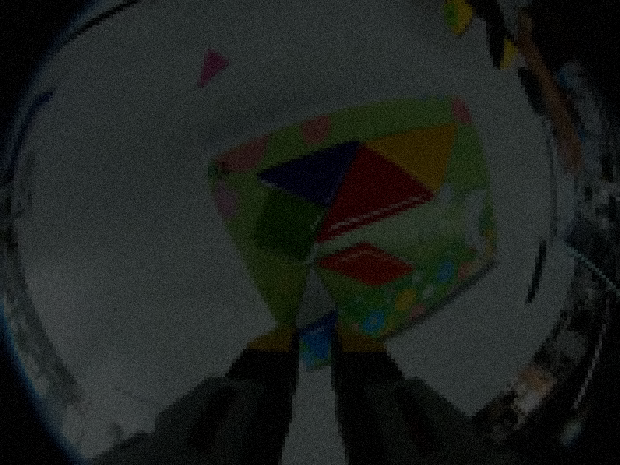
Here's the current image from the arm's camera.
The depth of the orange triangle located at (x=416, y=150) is 11.5 centimeters.
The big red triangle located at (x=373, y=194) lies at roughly 11.7 centimeters from the camera.
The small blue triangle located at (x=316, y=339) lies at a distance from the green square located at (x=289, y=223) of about 7.6 centimeters.
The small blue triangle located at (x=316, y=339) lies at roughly 12.1 centimeters from the camera.
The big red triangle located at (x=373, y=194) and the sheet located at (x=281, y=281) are 7.6 centimeters apart.
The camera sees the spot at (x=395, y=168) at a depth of 11.5 centimeters.
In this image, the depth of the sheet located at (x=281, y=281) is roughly 11.9 centimeters.
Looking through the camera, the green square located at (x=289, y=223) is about 11.3 centimeters away.
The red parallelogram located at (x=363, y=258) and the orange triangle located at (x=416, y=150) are 8.0 centimeters apart.
